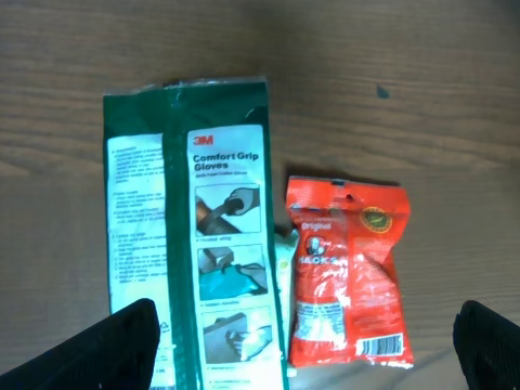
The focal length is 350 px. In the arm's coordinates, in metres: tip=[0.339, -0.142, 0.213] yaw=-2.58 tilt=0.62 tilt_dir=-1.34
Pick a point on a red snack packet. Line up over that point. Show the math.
Red snack packet: pixel (349, 216)
Spot straight below the gripper: (250, 267)
Gap right in the picture ~ 0.083 m
Gap up in the picture ~ 0.042 m
Picture right, in the arm's axes = (cos(yaw), sin(yaw)) = (cos(-2.58), sin(-2.58)) = (-0.846, -0.533)
Picture up, in the arm's axes = (-sin(yaw), cos(yaw)) = (0.533, -0.846)
Move = gap right * picture right + gap up * picture up = 0.083 * (-0.846, -0.533) + 0.042 * (0.533, -0.846) = (-0.048, -0.080) m
Goal = tip + move = (0.339, -0.142) + (-0.048, -0.080) = (0.291, -0.222) m
Length of the move = sqrt((-0.048)**2 + (-0.080)**2) = 0.093 m
Lined up to begin with (within 0.02 m)? 0.093 >= 0.02, so no
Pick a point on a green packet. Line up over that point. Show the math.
Green packet: pixel (192, 255)
Spot straight below the gripper: (250, 267)
Gap right in the picture ~ -0.044 m
Gap up in the picture ~ 0.010 m
Picture right, in the arm's axes = (cos(yaw), sin(yaw)) = (cos(-2.58), sin(-2.58)) = (-0.846, -0.533)
Picture up, in the arm's axes = (-sin(yaw), cos(yaw)) = (0.533, -0.846)
Move = gap right * picture right + gap up * picture up = -0.044 * (-0.846, -0.533) + 0.010 * (0.533, -0.846) = (0.043, 0.015) m
Goal = tip + move = (0.339, -0.142) + (0.043, 0.015) = (0.382, -0.127) m
Length of the move = sqrt(0.043**2 + 0.015**2) = 0.046 m
Lined up to begin with (within 0.02 m)? 0.046 >= 0.02, so no
